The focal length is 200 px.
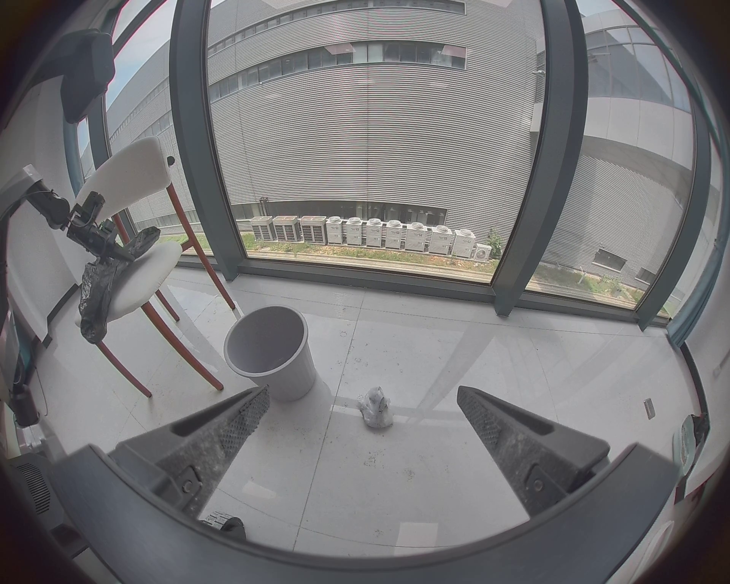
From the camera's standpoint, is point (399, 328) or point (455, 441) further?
point (399, 328)

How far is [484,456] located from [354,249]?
917 millimetres

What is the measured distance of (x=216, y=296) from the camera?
913 mm

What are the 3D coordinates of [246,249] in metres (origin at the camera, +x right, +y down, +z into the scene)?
(-0.683, -0.253, 1.043)

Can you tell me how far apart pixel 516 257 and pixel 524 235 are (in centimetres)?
9.6

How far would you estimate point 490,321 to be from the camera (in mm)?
778

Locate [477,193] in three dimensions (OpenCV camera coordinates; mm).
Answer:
(430, -376, 634)

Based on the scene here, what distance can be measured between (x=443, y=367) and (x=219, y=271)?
4.347 ft

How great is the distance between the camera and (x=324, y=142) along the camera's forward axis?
24.45 inches

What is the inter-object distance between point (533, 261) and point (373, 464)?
0.852 meters

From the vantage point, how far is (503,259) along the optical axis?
29.53 inches

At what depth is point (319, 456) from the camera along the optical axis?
1.413 feet

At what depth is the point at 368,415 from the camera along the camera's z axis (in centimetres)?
46.8

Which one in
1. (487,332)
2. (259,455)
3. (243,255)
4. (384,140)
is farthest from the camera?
(243,255)

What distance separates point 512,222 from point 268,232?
112.9cm

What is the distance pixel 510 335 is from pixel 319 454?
83.4 centimetres

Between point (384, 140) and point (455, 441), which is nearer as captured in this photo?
point (455, 441)

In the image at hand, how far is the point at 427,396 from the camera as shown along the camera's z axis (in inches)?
22.03

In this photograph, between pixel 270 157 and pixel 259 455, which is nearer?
pixel 259 455

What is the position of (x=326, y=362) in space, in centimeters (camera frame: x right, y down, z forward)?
(-12.7, 23.9, 65.7)

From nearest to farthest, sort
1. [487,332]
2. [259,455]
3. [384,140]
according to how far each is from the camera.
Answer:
[259,455]
[384,140]
[487,332]

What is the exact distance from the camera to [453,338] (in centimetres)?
72.3

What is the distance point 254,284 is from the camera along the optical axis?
3.218 feet
